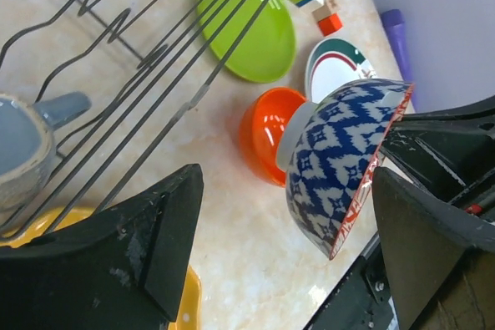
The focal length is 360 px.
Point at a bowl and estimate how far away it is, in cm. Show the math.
Location: (275, 106)
Endpoints: (257, 175), (279, 88)
Apparent span = sqrt((279 - 257)**2 + (175 - 88)**2) = 90 px
True span ~ 9.9 cm
Distance from the camera = focal length * true span / apparent span = 360 * 9.9 / 90 = 39.6 cm
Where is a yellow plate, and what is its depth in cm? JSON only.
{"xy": [189, 312], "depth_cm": 31.7}
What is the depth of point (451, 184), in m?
0.257
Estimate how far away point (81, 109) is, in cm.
23.9
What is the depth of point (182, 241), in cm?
12.1
